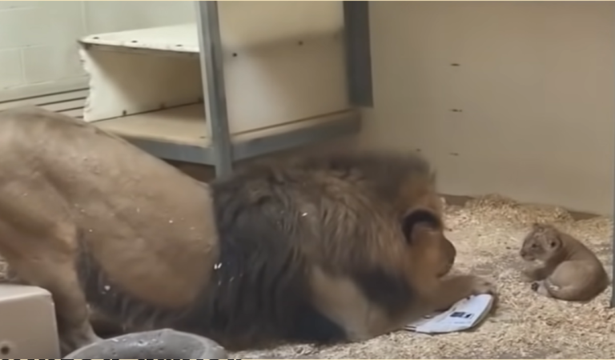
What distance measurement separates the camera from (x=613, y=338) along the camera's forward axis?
2.12 m

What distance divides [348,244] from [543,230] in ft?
2.07

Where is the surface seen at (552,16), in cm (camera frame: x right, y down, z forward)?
(72, -48, 306)

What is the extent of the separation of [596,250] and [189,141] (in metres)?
1.19

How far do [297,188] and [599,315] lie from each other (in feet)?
2.31

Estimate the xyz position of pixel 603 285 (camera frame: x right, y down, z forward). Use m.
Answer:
(0.67, 0.24, 2.38)

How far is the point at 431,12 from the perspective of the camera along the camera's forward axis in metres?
3.32

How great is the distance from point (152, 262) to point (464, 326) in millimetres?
671

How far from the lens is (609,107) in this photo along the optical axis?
119 inches

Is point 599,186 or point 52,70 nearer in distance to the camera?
point 599,186

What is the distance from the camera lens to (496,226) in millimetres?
3035

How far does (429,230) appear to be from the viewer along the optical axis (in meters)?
2.22

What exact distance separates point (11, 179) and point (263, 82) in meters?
1.26

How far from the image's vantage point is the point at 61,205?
2076 millimetres

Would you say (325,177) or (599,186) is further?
(599,186)

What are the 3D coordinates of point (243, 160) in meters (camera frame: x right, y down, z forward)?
(-0.19, -0.06, 3.05)

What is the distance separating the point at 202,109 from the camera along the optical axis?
11.8 ft

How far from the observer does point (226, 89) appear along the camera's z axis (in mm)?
3018

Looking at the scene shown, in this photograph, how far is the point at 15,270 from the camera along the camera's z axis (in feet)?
6.74

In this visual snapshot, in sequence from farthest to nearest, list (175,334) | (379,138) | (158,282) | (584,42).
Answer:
(379,138), (584,42), (158,282), (175,334)

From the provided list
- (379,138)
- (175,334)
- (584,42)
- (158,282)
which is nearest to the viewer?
(175,334)

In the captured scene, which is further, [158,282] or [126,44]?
[126,44]

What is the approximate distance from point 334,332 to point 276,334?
4.8 inches
